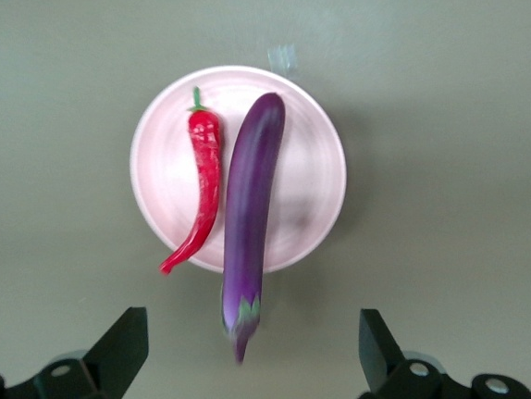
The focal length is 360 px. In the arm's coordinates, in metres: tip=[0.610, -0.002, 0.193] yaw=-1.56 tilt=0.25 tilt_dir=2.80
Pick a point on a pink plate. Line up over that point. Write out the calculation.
Pink plate: at (302, 168)
Spot straight below the gripper: (283, 183)
Error right in the picture ~ 0.019 m
Error up in the picture ~ 0.016 m
Picture right, in the arm's axes = (cos(yaw), sin(yaw)) = (cos(-1.56), sin(-1.56)) = (0.011, -1.000)
Picture up, in the arm's axes = (-sin(yaw), cos(yaw)) = (1.000, 0.011)
Move = error right * picture right + error up * picture up = 0.019 * (0.011, -1.000) + 0.016 * (1.000, 0.011) = (0.016, -0.019) m
New position = tip + move = (0.610, -0.002) + (0.016, -0.019) = (0.626, -0.021) m
Length of the move = sqrt(0.016**2 + (-0.019)**2) = 0.025 m
Lined up before moving (within 0.02 m)? 0.025 >= 0.02, so no
